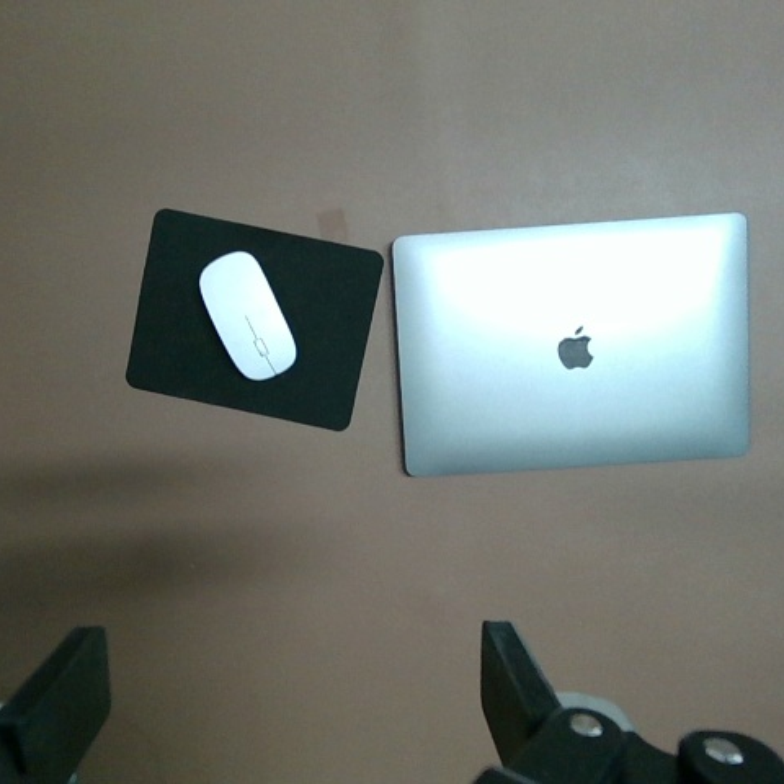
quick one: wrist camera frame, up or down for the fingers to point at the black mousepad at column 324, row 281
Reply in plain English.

In my own camera frame, to point at the black mousepad at column 324, row 281 I have to go up.

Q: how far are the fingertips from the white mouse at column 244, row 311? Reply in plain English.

The distance separating the white mouse at column 244, row 311 from the fingertips is 40.3 cm.

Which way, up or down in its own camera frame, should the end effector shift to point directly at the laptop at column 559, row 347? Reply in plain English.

In the camera picture, the vertical way to aim at the laptop at column 559, row 347 is up.

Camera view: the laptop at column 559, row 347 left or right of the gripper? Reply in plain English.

Compared with the jaws, the laptop at column 559, row 347 is off to the right.

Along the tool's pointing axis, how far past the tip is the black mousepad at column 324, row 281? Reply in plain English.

For the fingertips to be even with the black mousepad at column 324, row 281, the arm must advance 40.3 cm.

